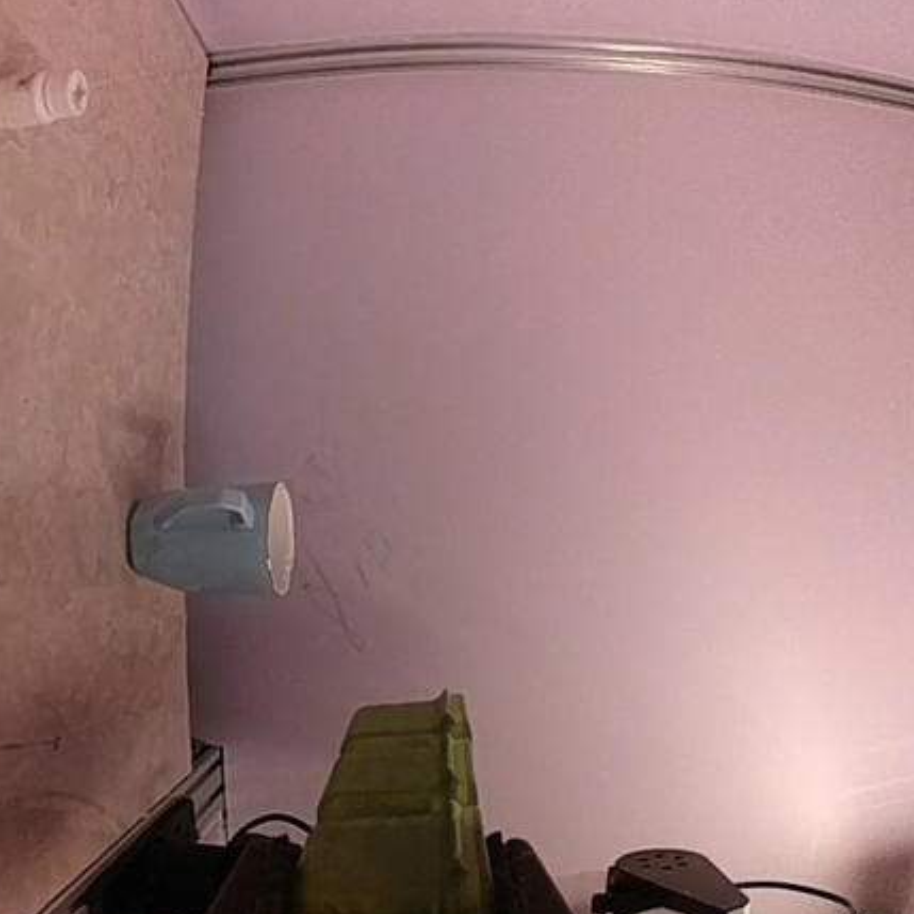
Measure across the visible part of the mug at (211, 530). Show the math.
Physical size ≈ 7.5 cm
Edges: (211, 488), (211, 591)
Apparent size = 591 - 488 = 103 px
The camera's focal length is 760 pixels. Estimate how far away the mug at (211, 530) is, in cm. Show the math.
Distance from the camera = focal length * physical size / apparent size = 760 * 7.5 / 103 = 55.3 cm
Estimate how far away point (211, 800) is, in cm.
69.8
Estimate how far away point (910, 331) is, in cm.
67.4
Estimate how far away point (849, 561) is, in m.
0.678
